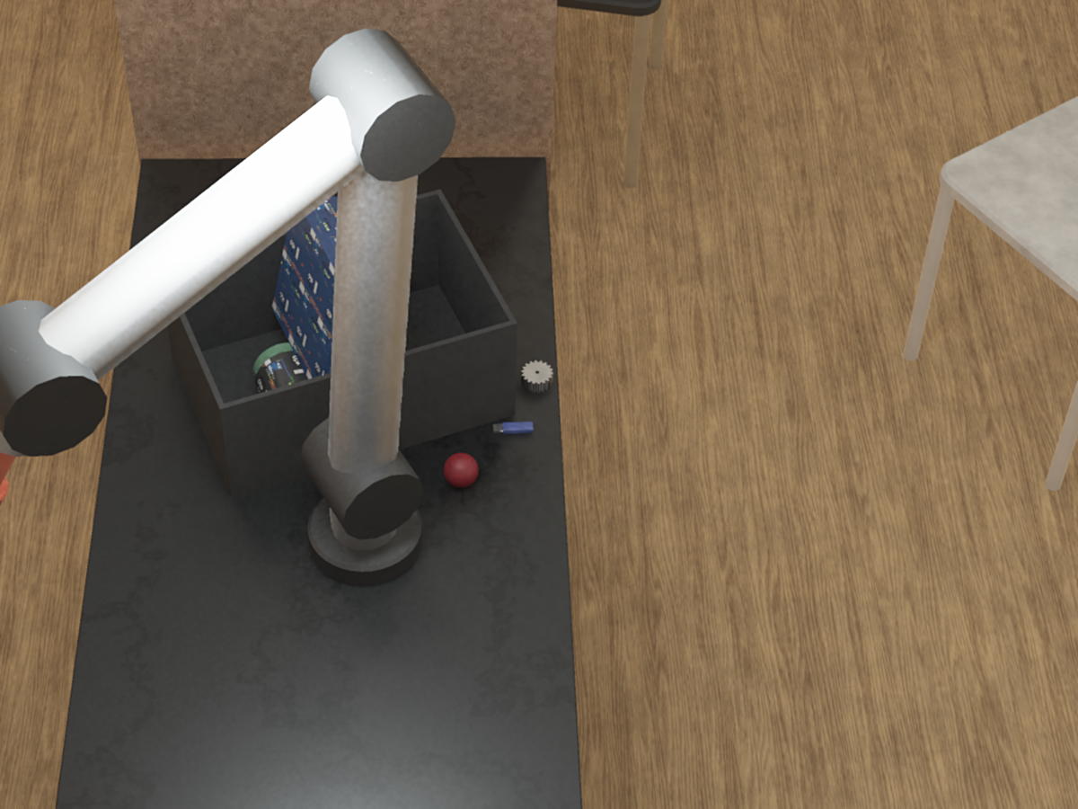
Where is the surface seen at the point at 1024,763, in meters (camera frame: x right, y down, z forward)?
(0.778, 0.575, 3.391)

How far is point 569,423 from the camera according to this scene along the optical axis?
12.621 ft

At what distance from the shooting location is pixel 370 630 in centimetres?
249.7

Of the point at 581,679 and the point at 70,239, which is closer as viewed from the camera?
the point at 581,679

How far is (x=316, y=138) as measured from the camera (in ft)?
6.734

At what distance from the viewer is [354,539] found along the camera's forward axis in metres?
2.519

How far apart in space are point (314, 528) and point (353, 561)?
2.75 inches

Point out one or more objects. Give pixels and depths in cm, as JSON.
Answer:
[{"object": "gear", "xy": [536, 377], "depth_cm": 274.8}, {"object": "plug", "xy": [513, 428], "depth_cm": 270.0}]

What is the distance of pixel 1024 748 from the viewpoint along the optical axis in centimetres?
341.0

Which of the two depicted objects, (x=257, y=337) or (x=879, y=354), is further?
(x=879, y=354)

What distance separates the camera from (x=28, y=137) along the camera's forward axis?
14.199 feet

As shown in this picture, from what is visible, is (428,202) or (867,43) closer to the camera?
(428,202)

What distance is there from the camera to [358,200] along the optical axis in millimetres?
2140

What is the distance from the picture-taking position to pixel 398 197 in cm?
214.0

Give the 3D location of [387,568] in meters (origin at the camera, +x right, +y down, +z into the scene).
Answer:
(-0.180, 0.195, 2.524)

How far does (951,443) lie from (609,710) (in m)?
0.862

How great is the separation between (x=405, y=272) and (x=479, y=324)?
514mm

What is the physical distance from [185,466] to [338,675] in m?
0.377
